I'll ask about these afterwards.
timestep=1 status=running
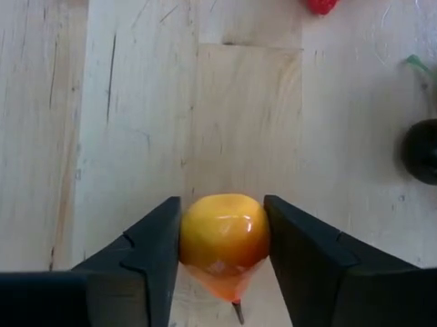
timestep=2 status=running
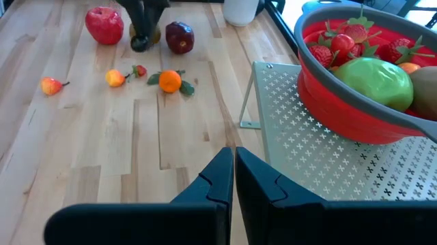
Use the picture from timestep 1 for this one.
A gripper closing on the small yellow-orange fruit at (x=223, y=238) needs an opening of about 26 millimetres.
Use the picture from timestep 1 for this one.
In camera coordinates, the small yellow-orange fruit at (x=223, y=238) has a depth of 90 millimetres.
